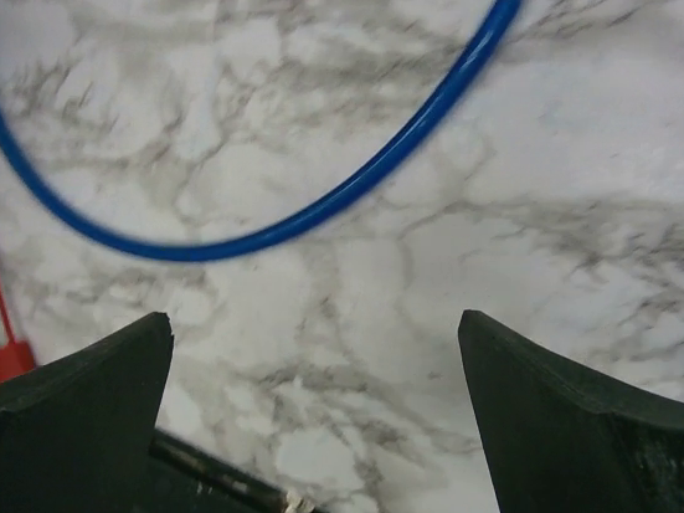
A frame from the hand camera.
Prompt: Need depth of pixel (667, 331) from the camera. (in centimeters) Roughly is fine.
Response: 22

Prompt: Need depth of pixel (453, 237) from the camera. (in centimeters) Roughly is fine.
Response: 25

Prompt: Need depth of pixel (70, 75) from the camera. (in centimeters) Roughly is fine.
Response: 33

Prompt: Need depth of pixel (184, 323) from the camera. (in centimeters) Roughly is fine.
Response: 32

Prompt: Need depth of pixel (441, 425) from the camera. (in centimeters) Roughly is fine.
Response: 26

Prompt: Need depth of pixel (158, 107) from the camera. (in centimeters) Roughly is fine.
Response: 31

